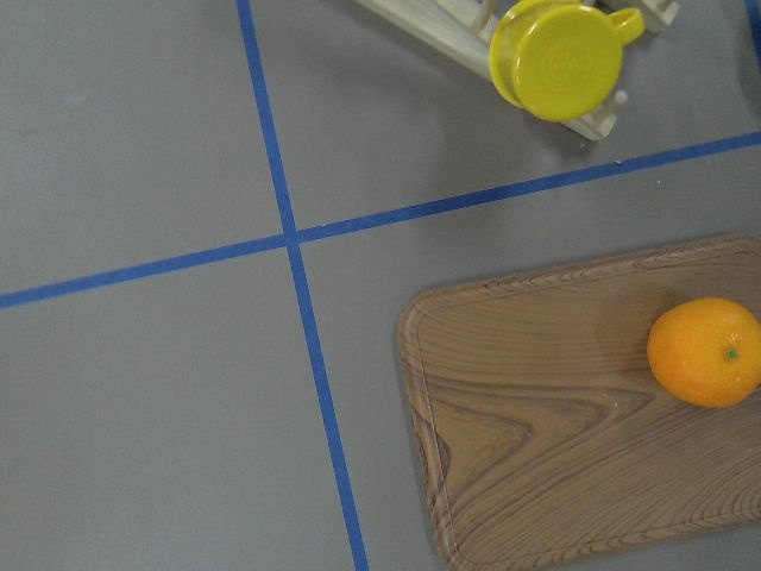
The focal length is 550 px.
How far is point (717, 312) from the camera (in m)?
0.378
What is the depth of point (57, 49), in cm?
43.2
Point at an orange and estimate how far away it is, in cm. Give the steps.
Location: (704, 344)
Opposite edges: (703, 299), (703, 406)
Size in the image = 406 − 299 = 107 px
Physical size ≈ 7.4 cm
Depth = focal length × physical size ÷ size in the image = 550 × 7.4 ÷ 107 = 38.0 cm
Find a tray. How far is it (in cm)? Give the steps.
Location: (561, 457)
Opposite edges: (574, 266), (626, 547)
Size in the image = √((626 − 574)² + (547 − 266)²) = 286 px
Physical size ≈ 21.6 cm
Depth = focal length × physical size ÷ size in the image = 550 × 21.6 ÷ 286 = 41.5 cm
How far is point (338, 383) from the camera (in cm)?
42.9
